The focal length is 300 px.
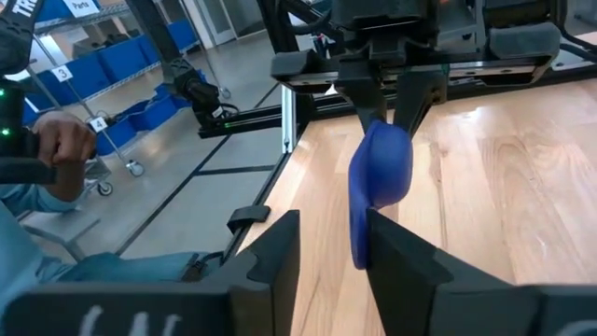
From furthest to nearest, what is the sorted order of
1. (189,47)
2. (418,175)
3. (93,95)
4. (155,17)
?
(189,47) > (93,95) > (155,17) > (418,175)

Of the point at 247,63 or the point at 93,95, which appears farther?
the point at 247,63

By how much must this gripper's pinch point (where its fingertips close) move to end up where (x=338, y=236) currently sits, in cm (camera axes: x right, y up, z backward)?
(3.2, -5.5, -22.0)

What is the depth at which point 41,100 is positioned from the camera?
2393 millimetres

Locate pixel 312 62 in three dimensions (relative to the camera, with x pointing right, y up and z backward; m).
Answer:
(0.010, 0.081, -0.227)

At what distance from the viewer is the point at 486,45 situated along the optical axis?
0.174 m

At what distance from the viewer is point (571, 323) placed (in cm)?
3.6

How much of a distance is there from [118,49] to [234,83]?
5.004ft

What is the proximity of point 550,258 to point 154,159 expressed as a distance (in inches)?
128.73

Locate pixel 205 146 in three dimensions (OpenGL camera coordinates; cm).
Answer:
(-90.0, 22.2, -289.1)

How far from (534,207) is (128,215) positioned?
2490 millimetres

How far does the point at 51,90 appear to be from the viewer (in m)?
2.463

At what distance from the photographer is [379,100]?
213 millimetres

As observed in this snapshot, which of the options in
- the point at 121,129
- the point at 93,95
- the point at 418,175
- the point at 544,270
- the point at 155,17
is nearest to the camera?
the point at 544,270

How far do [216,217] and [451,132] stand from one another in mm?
1641

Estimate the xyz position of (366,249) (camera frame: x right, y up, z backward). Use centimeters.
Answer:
(2.1, -2.6, -9.6)

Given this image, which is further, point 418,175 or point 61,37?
point 61,37

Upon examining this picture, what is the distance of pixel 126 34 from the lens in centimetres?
317.0

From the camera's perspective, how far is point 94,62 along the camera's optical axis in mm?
2666

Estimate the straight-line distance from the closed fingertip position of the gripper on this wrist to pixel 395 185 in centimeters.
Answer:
4.7

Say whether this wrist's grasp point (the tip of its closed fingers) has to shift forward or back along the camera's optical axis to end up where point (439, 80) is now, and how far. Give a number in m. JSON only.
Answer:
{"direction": "forward", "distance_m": 0.079}

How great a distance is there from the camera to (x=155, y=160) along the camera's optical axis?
118.50 inches

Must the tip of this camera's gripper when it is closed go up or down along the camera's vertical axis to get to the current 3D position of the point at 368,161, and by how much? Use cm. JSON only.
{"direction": "up", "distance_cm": 2.2}

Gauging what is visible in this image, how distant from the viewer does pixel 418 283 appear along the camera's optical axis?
6.4 cm

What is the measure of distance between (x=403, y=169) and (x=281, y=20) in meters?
0.439
